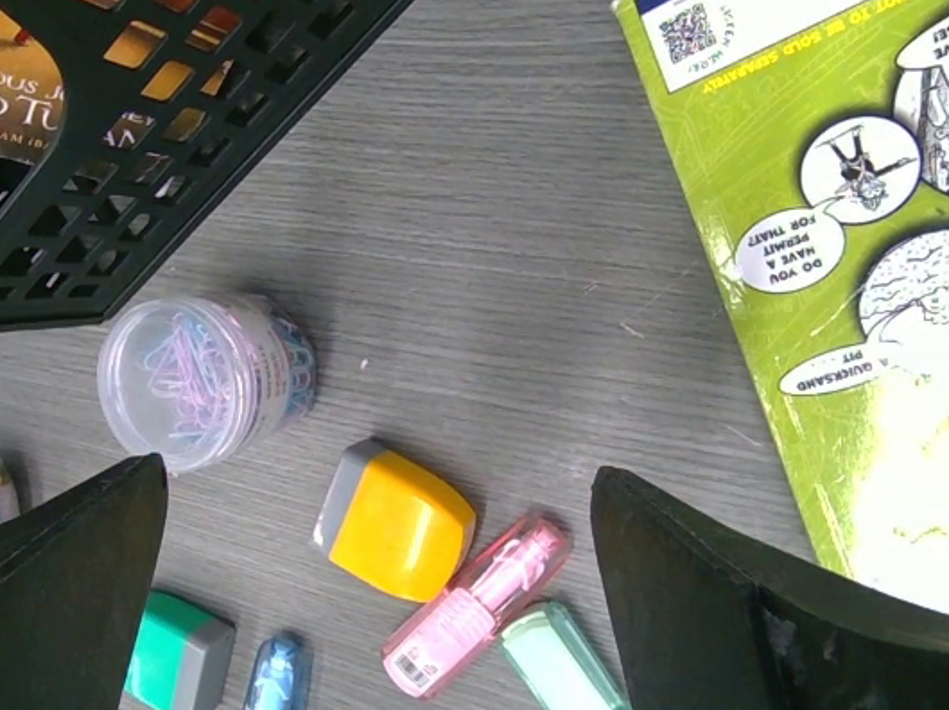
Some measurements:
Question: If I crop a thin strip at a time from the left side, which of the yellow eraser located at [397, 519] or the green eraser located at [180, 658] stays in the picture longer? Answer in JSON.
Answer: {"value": "the yellow eraser"}

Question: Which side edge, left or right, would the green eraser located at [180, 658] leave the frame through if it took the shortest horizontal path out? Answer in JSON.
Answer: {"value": "left"}

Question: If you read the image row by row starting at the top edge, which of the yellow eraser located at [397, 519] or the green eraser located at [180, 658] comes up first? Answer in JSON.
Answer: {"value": "the yellow eraser"}

